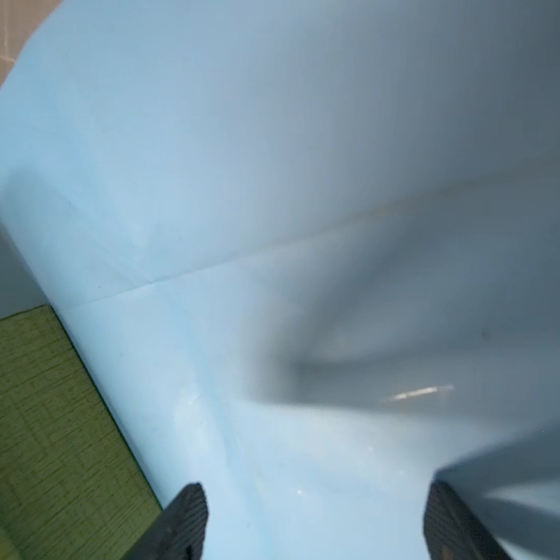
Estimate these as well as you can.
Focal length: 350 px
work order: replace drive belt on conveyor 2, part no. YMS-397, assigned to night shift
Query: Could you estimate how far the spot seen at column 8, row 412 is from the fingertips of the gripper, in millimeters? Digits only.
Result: 127
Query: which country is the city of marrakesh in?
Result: marrakesh is in morocco.
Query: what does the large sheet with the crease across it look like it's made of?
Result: it looks like thin plastic or coated paper.
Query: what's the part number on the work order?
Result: YMS-397
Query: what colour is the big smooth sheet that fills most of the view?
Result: light blue
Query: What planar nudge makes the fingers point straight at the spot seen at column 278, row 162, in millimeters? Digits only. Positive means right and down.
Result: (-7, -78)
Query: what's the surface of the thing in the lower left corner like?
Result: it has a woven-looking texture with fine crisscrossing lines.
